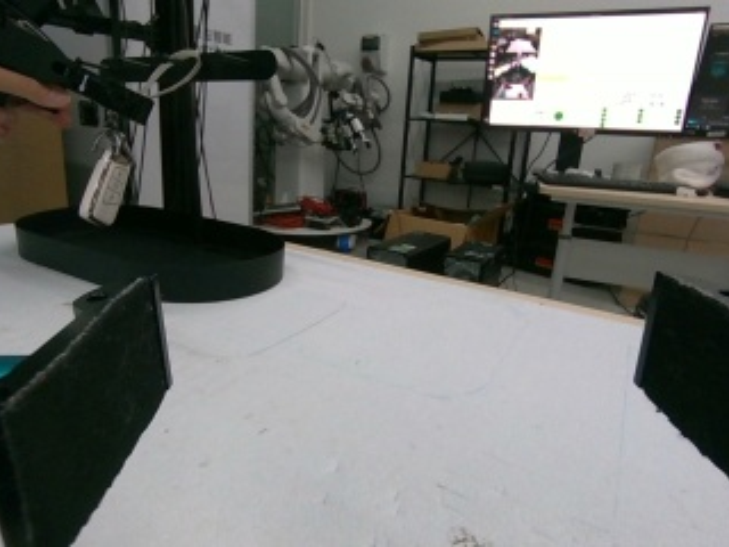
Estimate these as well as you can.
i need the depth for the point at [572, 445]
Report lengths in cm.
Approximately 23.8cm.

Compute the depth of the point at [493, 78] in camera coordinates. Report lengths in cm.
About 164.8cm.

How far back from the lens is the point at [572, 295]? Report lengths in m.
I'd estimate 2.423m.

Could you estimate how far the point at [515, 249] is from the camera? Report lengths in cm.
I'd say 276.9cm.

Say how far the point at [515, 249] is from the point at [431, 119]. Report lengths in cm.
I get 97.5cm.

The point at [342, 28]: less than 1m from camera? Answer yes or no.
no

